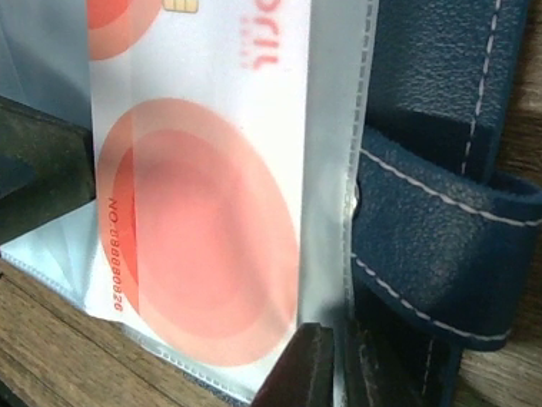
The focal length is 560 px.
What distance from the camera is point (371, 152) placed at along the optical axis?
0.080 metres

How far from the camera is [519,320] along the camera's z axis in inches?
3.21

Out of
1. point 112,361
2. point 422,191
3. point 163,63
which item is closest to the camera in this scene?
point 422,191

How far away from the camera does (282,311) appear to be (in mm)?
99

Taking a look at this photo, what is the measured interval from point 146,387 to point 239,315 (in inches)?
2.33

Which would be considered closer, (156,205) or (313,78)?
(313,78)

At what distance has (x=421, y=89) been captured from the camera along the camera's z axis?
7.7 cm

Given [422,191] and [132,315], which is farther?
[132,315]

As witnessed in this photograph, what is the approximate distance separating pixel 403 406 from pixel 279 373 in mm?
18

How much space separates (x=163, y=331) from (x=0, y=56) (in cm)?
8.1

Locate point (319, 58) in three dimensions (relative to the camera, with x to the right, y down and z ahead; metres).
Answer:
(0.007, -0.022, 0.081)

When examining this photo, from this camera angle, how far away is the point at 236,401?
117mm

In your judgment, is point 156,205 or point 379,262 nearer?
point 379,262

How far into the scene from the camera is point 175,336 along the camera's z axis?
0.395 ft

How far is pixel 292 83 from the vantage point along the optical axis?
85 mm

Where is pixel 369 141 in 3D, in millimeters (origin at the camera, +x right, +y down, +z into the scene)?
(14, -9, 80)

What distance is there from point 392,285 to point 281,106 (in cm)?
3.2

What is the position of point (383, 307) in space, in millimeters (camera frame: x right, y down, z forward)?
(17, 16, 86)

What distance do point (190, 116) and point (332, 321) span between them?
0.043 m

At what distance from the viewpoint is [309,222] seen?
3.53 inches

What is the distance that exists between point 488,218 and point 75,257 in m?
0.105

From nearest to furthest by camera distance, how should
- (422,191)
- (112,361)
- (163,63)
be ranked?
1. (422,191)
2. (163,63)
3. (112,361)

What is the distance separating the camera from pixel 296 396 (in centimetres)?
7.1
